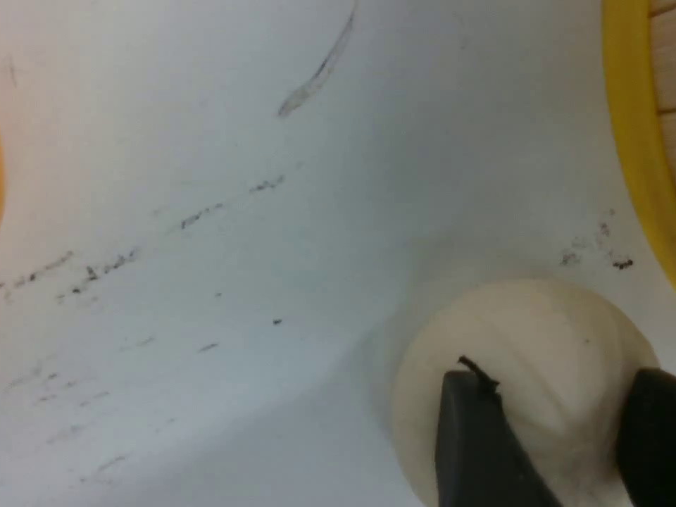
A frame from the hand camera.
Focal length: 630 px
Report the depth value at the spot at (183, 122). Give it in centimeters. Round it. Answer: 13 cm.
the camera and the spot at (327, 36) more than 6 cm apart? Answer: Yep.
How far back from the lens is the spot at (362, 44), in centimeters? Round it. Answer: 13 cm.
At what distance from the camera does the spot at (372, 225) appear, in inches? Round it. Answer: 5 in.
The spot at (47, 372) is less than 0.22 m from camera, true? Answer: Yep.
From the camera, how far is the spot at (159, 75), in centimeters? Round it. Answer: 13 cm.
